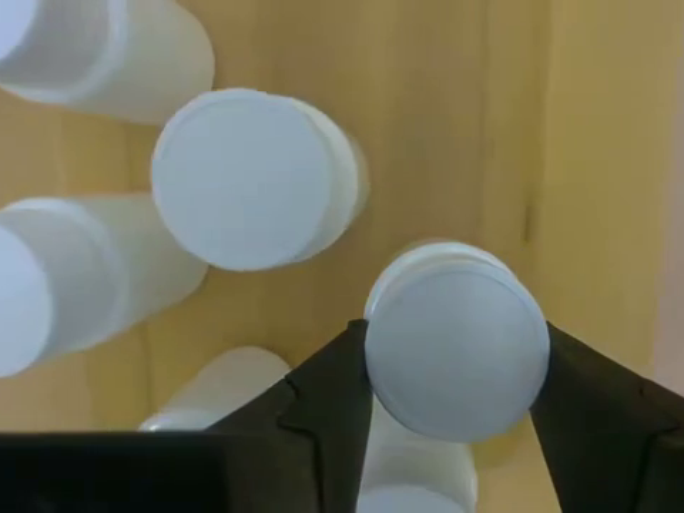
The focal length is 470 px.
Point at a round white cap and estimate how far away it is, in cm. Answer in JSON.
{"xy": [242, 161], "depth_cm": 8.9}
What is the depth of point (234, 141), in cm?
8.9
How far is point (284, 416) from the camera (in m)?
0.06
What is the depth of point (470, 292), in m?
0.09
